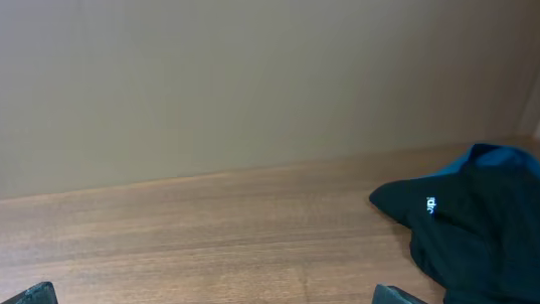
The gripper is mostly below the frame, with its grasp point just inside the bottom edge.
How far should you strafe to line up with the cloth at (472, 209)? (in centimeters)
28.4 centimetres to the right
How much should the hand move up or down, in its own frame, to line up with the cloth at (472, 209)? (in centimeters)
11.3 centimetres down
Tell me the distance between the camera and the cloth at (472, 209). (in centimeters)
36.9 centimetres
